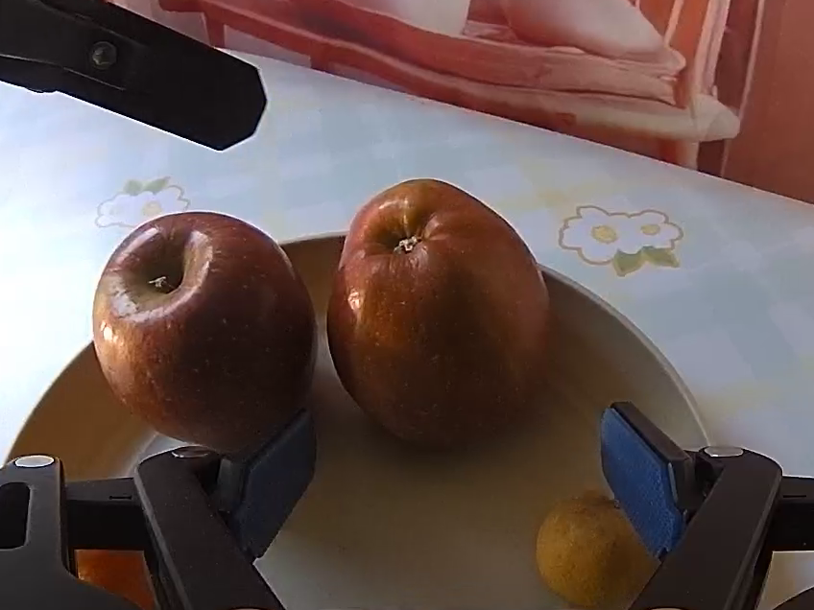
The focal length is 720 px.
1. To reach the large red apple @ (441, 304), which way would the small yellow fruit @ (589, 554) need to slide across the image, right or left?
Left.
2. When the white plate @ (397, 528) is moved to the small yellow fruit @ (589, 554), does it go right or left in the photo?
Right.
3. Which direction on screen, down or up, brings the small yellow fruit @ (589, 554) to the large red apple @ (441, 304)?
Up.
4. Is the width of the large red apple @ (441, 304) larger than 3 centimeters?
Yes.
